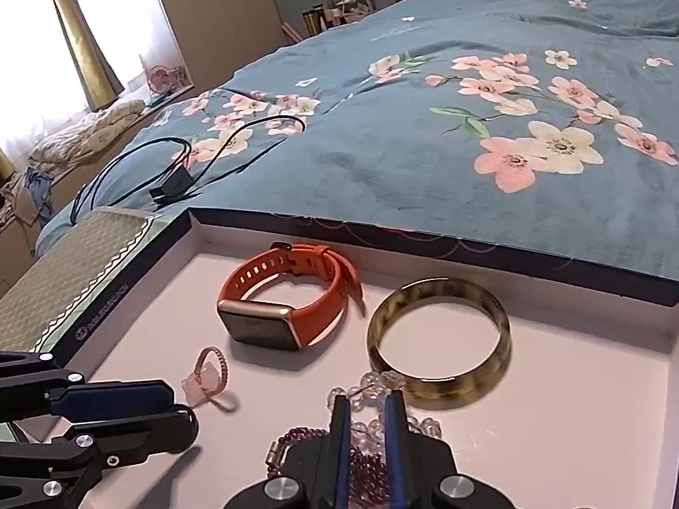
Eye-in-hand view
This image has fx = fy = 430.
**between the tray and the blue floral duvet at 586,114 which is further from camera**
The blue floral duvet

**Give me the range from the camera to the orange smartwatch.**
18.9 centimetres

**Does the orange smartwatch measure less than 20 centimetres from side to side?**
Yes

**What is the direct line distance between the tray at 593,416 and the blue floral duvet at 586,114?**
45.6 centimetres

